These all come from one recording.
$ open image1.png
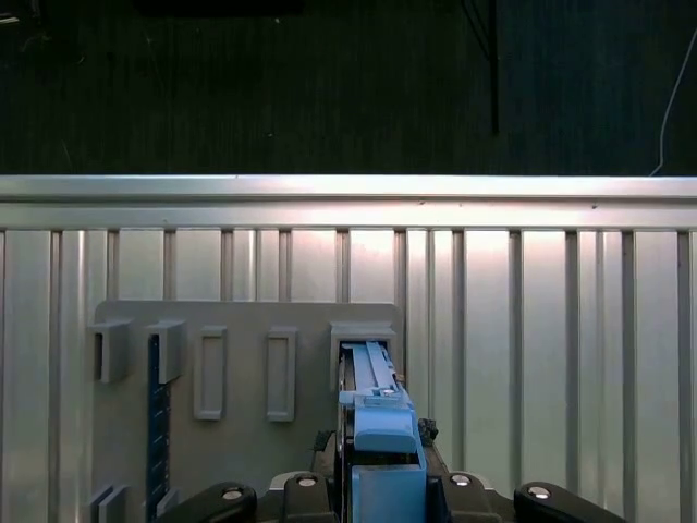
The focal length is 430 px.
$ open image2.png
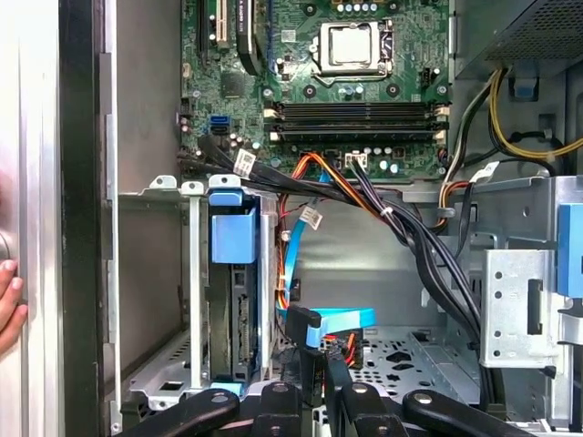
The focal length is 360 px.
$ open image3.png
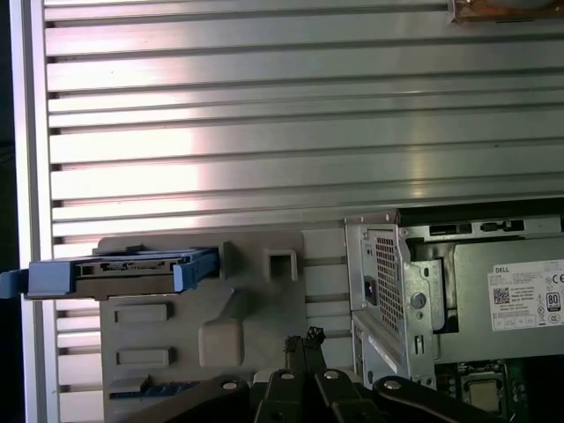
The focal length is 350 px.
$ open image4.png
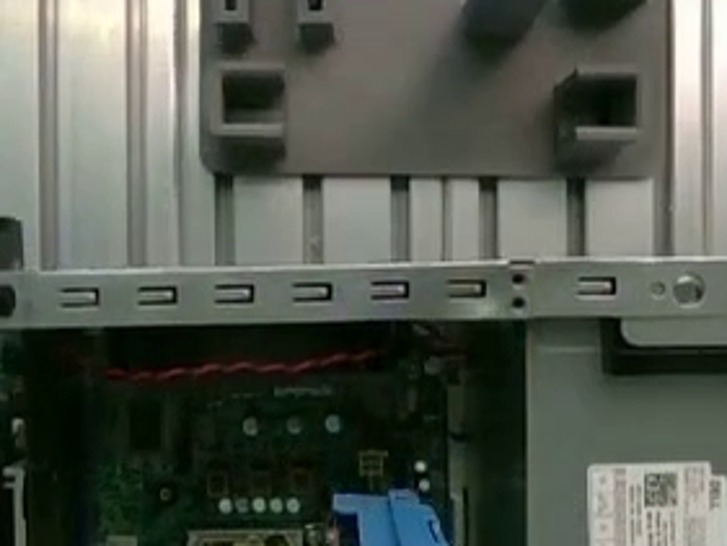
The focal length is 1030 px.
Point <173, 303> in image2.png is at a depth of 32.3 cm.
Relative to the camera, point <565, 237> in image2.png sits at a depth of 17.4 cm.
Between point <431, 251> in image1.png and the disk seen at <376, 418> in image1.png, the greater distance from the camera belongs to point <431, 251> in image1.png.
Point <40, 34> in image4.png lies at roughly 46.3 cm from the camera.
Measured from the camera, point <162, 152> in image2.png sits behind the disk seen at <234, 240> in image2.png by 10.4 cm.
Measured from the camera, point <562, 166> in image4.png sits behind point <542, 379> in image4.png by 15.7 cm.
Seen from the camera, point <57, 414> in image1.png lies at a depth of 29.1 cm.
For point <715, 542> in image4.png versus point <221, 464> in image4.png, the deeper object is point <221, 464> in image4.png.
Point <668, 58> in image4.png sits 47.2 cm from the camera.
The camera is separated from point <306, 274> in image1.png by 29.4 cm.
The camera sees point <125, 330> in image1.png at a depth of 27.9 cm.
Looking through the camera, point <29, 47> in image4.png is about 46.3 cm away.
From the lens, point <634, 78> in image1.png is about 113.6 cm away.
